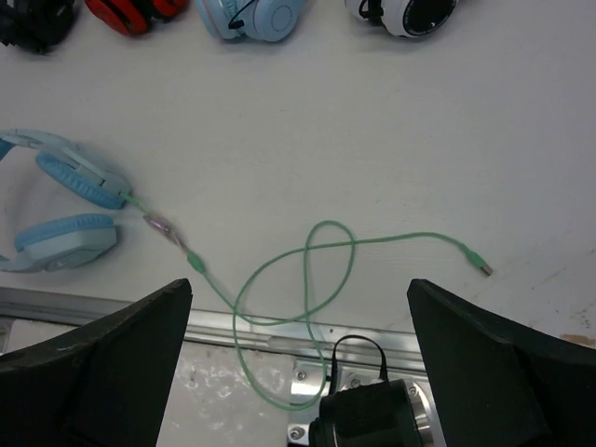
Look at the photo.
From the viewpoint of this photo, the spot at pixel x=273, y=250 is 45.3 centimetres away.
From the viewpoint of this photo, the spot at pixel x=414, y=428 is 24.2 centimetres away.
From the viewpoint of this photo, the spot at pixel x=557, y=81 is 42.2 centimetres away.
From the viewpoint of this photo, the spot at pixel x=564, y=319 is 37.0 centimetres away.
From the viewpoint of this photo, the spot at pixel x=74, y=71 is 59.3 centimetres away.
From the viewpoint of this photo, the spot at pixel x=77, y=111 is 57.3 centimetres away.
